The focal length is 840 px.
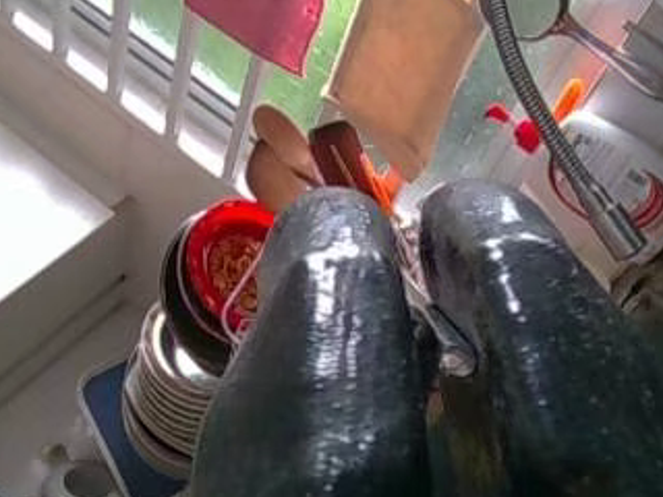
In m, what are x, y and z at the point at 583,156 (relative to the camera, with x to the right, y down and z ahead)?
(0.212, -0.078, 0.685)

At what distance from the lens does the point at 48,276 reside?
44.31 inches

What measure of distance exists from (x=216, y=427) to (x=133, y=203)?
3.793 feet

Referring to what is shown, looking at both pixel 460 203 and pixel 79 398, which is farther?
pixel 79 398

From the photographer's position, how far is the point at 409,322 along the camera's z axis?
0.069m

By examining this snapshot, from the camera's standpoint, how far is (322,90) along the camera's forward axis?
98.3 cm

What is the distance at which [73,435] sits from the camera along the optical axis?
1.226 meters

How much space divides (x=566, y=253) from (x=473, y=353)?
0.015 meters

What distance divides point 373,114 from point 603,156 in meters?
0.275

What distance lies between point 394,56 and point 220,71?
0.959 feet

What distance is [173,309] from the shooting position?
942mm

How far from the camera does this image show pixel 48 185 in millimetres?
1160

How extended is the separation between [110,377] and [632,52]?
34.68 inches

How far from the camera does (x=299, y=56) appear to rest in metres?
0.869

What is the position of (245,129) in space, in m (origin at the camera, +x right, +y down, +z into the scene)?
(-0.103, -0.144, 0.984)

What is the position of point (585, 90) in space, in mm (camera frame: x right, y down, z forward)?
(236, -148, 756)

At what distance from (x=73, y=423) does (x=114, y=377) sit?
0.345 ft

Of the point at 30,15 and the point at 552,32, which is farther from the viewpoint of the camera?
the point at 30,15

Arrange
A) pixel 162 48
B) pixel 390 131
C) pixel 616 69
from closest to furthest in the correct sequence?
pixel 616 69, pixel 390 131, pixel 162 48

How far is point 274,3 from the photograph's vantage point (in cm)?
84.8

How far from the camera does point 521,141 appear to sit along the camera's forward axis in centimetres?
72.5

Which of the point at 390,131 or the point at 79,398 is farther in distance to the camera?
the point at 79,398

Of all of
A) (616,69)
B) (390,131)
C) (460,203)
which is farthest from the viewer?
(390,131)
